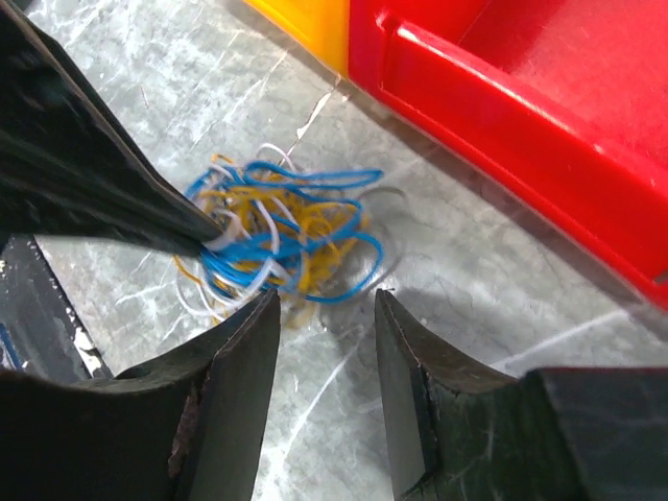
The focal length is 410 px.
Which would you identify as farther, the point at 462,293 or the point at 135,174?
the point at 462,293

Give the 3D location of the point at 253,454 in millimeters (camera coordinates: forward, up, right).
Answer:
(102, -51, -22)

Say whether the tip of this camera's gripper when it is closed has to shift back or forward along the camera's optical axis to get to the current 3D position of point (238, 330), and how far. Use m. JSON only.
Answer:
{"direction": "back", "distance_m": 0.048}

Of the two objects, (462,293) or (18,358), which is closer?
(462,293)

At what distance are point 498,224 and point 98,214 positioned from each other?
0.395ft

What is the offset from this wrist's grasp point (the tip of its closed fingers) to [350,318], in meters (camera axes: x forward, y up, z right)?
(0.013, -0.009, 0.009)

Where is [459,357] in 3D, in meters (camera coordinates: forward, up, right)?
(0.086, -0.023, 0.025)

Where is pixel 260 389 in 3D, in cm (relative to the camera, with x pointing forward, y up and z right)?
(10.8, -3.7, -2.2)

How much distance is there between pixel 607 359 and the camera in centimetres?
12.3

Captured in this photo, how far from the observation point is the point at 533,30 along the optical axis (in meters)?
0.138

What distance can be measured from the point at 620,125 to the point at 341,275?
0.107 m

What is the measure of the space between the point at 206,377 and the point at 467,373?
4.7 cm

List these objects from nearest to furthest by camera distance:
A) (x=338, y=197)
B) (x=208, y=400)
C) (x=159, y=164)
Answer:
1. (x=208, y=400)
2. (x=338, y=197)
3. (x=159, y=164)

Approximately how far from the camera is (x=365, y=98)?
0.166 metres

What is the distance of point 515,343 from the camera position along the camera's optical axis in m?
0.135

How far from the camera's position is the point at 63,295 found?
0.253 m

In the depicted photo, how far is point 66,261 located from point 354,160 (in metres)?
0.203

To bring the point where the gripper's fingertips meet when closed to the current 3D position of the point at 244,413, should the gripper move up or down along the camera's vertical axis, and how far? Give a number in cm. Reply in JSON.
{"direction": "down", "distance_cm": 1.9}

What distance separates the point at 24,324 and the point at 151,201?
0.231m

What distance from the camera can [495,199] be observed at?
5.54 inches

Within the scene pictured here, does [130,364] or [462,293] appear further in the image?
[130,364]

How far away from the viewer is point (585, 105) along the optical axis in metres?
0.130

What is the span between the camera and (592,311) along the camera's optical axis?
0.411ft

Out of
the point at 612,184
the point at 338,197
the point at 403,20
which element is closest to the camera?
the point at 612,184

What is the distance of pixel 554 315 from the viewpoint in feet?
0.426

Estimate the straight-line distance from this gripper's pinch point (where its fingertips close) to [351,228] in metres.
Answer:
0.031

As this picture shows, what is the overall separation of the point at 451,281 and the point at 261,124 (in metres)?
0.112
